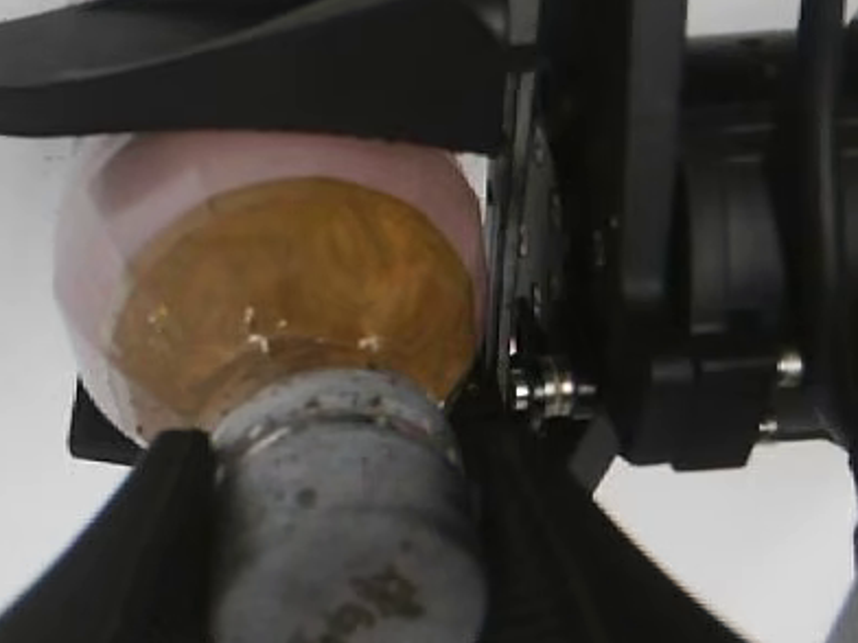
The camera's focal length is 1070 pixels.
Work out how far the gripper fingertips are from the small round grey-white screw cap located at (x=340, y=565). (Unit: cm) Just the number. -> 2
